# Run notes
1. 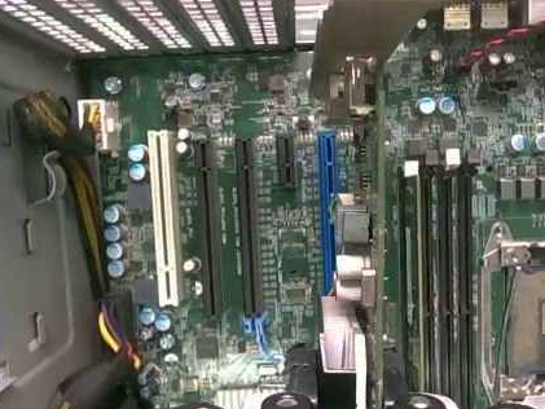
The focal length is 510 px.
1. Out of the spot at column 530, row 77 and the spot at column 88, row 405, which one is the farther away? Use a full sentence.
For the spot at column 530, row 77 versus the spot at column 88, row 405, the deeper object is the spot at column 530, row 77.
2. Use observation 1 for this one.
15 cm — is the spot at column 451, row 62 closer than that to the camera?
nope
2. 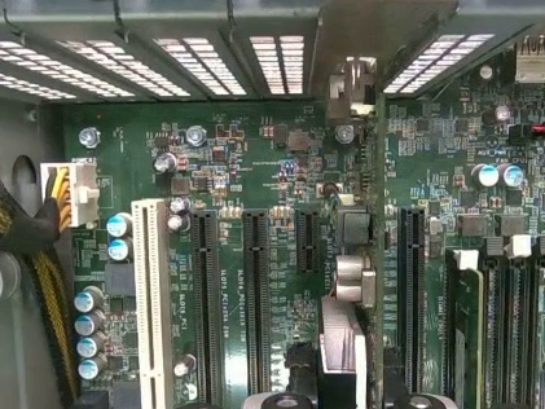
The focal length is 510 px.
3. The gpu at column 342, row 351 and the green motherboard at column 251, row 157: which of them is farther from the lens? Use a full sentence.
Of the gpu at column 342, row 351 and the green motherboard at column 251, row 157, the camera is farther from the green motherboard.
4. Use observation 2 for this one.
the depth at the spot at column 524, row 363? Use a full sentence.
The spot at column 524, row 363 lies at roughly 19.9 cm from the camera.
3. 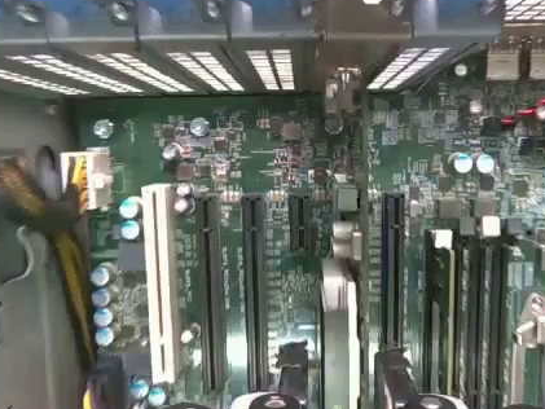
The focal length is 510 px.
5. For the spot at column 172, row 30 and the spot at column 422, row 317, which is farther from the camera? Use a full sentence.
Out of the spot at column 172, row 30 and the spot at column 422, row 317, the one further from the camera is the spot at column 422, row 317.
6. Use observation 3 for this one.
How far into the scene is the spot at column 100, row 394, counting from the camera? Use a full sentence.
The spot at column 100, row 394 lies at roughly 21.8 cm from the camera.
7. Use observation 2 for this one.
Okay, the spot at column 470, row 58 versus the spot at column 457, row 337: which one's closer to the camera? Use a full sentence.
Comparing how far the spot at column 470, row 58 and the spot at column 457, row 337 are from the camera, the nearer is the spot at column 470, row 58.
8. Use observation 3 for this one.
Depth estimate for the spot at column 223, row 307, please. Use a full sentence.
The spot at column 223, row 307 has a depth from the camera of 23.4 cm.
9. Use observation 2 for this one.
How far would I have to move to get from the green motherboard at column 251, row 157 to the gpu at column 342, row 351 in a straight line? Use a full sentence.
The Euclidean distance from the green motherboard at column 251, row 157 to the gpu at column 342, row 351 measures 9.8 cm.
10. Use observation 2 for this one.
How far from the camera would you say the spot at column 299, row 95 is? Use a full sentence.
The spot at column 299, row 95 appears at a camera distance of 19.2 cm.
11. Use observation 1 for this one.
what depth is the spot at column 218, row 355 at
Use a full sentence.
The z-distance from the camera to the spot at column 218, row 355 is 26.8 cm.
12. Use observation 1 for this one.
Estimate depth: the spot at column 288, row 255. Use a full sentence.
Judging by eye, the spot at column 288, row 255 is 26.3 cm from the camera.
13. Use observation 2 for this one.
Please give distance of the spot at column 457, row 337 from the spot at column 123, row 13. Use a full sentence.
The direct distance between the spot at column 457, row 337 and the spot at column 123, row 13 works out to 16.4 cm.
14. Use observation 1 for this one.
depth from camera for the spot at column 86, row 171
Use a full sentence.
Measured from the camera, the spot at column 86, row 171 is 24.5 cm away.
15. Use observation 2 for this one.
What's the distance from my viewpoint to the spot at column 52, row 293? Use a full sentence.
The spot at column 52, row 293 lies at roughly 19.6 cm from the camera.
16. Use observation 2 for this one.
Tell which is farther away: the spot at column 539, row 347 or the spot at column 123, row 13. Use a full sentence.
Of the spot at column 539, row 347 and the spot at column 123, row 13, the more distant from the viewpoint is the spot at column 539, row 347.
